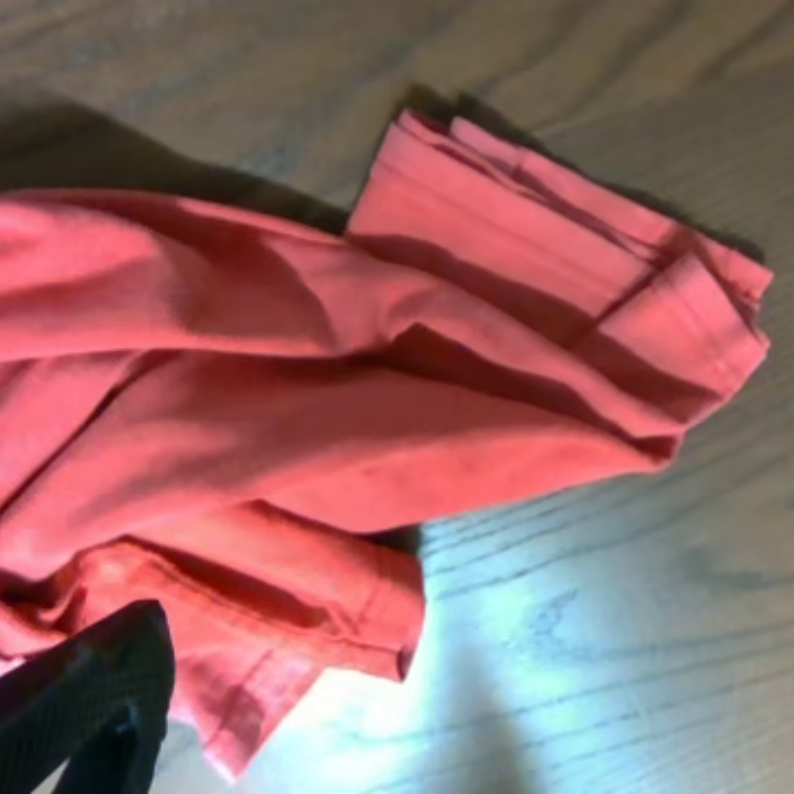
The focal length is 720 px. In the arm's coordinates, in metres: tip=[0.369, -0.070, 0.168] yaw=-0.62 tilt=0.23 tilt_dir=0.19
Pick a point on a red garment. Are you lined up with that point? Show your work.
Red garment: at (137, 389)
Spot straight below the gripper: (418, 384)
Error right in the picture ≈ -0.084 m
Error up in the picture ≈ 0.004 m
Picture right, in the arm's axes = (cos(yaw), sin(yaw)) = (cos(-0.62), sin(-0.62)) = (0.814, -0.581)
Picture up, in the arm's axes = (-sin(yaw), cos(yaw)) = (0.581, 0.814)
Move = error right * picture right + error up * picture up = -0.084 * (0.814, -0.581) + 0.004 * (0.581, 0.814) = (-0.066, 0.052) m
New position = tip + move = (0.369, -0.070) + (-0.066, 0.052) = (0.303, -0.018) m
Length of the move = sqrt((-0.066)^2 + 0.052^2) = 0.084 m
Lined up (within 0.02 m)? 0.084 >= 0.02, so no
